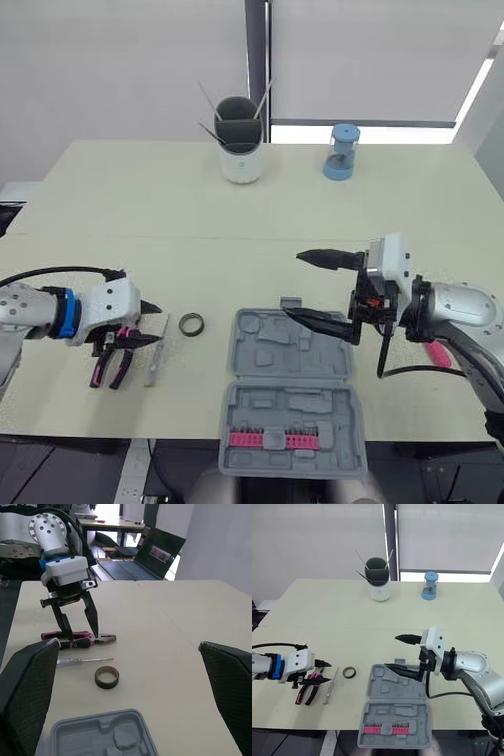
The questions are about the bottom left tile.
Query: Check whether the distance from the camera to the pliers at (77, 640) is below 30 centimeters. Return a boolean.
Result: False
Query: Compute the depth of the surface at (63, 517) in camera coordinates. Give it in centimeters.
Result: It's roughly 31.2 centimeters from the lens.
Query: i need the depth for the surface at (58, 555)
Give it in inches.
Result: About 11.5 inches from the camera.
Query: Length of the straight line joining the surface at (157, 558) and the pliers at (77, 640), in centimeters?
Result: About 82.6 centimeters apart.
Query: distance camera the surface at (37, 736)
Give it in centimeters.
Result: 7.1 centimeters from the camera.
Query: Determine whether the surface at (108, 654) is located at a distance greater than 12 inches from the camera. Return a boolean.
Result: True
